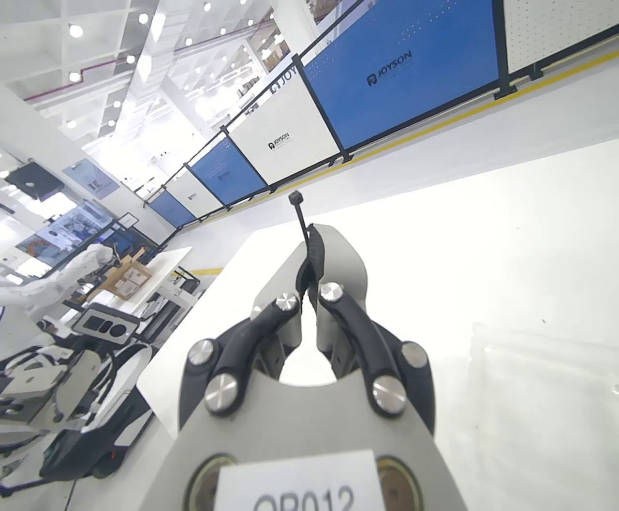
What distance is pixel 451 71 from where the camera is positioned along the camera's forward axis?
151.1cm

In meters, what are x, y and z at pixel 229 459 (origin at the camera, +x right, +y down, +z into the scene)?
(-0.022, 0.051, 0.050)

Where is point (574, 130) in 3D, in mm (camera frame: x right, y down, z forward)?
(1251, -547, 1076)

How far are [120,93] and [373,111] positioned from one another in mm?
4895

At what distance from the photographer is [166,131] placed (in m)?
4.34

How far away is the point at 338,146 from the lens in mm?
2158

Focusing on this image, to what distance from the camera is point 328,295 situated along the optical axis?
84 millimetres

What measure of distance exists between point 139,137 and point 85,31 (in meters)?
1.63

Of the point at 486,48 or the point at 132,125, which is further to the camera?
the point at 132,125

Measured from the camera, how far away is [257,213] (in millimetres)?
2776

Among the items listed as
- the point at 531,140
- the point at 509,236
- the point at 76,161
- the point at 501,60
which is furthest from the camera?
the point at 76,161

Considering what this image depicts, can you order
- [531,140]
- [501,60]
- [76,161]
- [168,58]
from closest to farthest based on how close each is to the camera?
[531,140] < [501,60] < [76,161] < [168,58]

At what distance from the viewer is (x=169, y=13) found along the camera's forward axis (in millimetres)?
3140

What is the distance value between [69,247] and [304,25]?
15.881 feet

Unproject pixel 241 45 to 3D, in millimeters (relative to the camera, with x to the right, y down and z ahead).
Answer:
(-1726, -3996, 4441)

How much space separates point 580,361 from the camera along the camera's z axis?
7.56 inches

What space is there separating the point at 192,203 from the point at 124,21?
271.6 cm

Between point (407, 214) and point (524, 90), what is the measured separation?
1866mm

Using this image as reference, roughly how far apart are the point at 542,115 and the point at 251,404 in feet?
6.30

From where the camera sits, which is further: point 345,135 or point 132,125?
point 132,125

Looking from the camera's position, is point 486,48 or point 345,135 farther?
point 345,135

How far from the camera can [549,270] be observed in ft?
0.83

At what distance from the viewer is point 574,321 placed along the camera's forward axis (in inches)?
8.35
